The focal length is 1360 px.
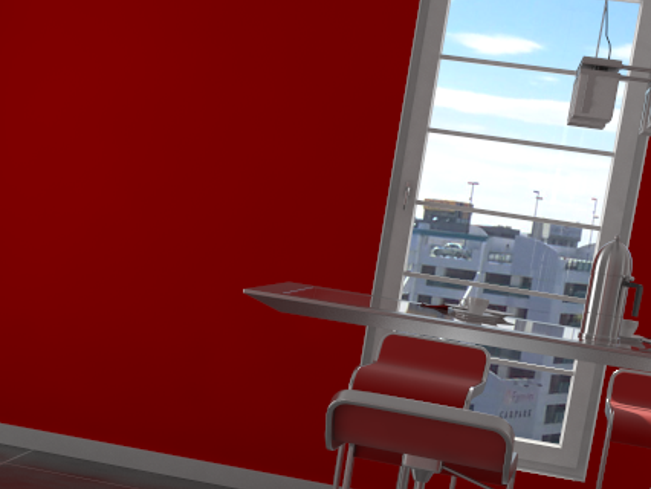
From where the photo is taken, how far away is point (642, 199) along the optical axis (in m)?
5.70

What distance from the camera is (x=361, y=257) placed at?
584 centimetres

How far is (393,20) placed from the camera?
5826mm

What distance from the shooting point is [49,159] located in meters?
6.00

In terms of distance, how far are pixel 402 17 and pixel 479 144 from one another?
62 centimetres

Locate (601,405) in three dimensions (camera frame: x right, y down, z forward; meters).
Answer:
(1.14, 0.67, 5.72)

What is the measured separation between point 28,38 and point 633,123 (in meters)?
2.62

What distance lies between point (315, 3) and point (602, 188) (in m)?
1.43

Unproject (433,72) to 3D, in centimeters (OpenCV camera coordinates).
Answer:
(45, -72, 591)

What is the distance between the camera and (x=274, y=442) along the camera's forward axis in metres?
5.88

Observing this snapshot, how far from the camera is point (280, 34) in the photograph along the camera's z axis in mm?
5883

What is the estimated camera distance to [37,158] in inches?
237

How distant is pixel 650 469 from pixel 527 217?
3.83 feet

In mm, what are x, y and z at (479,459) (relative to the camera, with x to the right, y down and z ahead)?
(328, 460, 2911)

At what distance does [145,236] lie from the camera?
595 centimetres

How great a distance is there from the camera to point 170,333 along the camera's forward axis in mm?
5932

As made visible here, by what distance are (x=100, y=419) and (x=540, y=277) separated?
2.02 metres

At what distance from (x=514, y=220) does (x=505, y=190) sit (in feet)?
0.44
